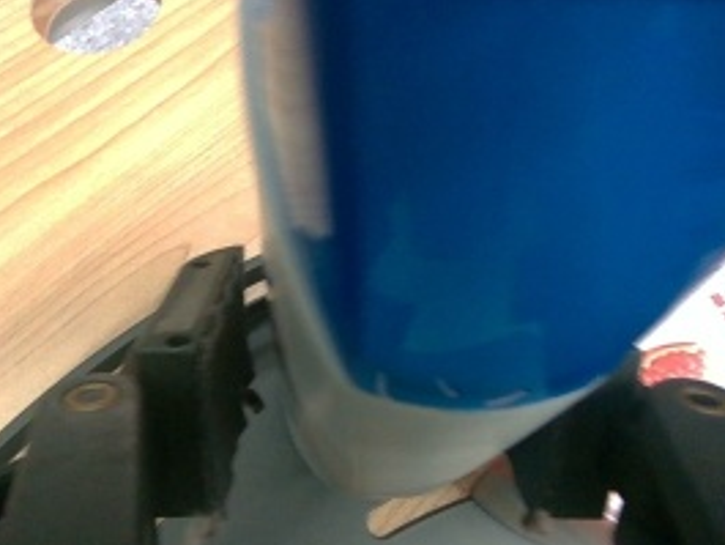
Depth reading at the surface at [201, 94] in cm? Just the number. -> 21.0
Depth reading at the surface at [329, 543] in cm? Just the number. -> 16.1
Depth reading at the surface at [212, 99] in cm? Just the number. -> 20.9
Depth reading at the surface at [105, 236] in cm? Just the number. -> 18.6
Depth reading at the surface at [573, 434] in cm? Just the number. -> 8.2
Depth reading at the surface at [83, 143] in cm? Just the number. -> 19.8
